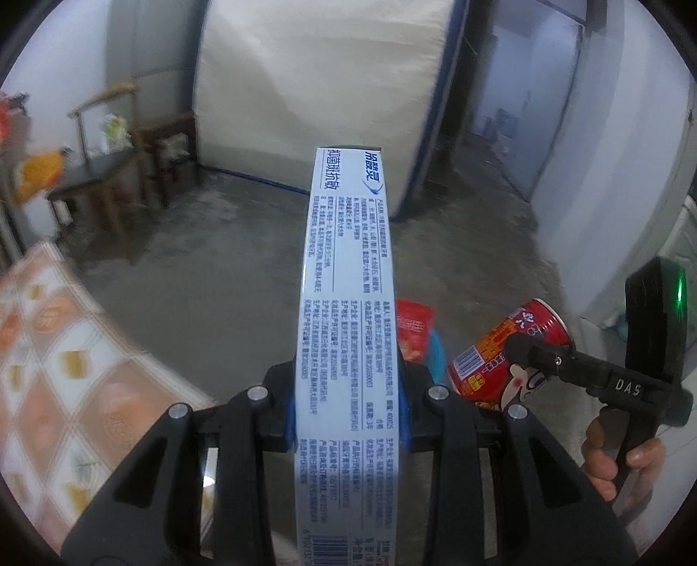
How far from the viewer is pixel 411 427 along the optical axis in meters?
0.068

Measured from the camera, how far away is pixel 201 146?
4.625 feet

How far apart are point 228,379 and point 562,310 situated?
1.462 metres

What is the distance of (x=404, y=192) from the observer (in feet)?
3.885

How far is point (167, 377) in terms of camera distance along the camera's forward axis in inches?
7.13

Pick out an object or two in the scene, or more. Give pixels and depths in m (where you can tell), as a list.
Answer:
- desk [65, 348]
- long toothpaste box [348, 304]: 0.093 m

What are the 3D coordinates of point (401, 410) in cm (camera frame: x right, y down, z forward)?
(1.6, 4.1, 7.6)

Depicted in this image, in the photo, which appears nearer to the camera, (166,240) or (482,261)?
(166,240)

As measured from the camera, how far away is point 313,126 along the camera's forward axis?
44.37 inches

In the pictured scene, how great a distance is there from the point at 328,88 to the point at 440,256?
0.939 metres

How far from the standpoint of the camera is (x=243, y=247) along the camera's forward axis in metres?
1.022

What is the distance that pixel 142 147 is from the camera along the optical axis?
2.604 feet

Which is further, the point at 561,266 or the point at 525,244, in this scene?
the point at 525,244

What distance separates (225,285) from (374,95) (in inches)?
39.00

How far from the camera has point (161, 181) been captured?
3.425 ft

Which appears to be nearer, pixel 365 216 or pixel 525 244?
pixel 365 216

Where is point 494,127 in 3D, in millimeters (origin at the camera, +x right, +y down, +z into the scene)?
(2079, -2182, 2978)

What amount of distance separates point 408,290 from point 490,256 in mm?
601
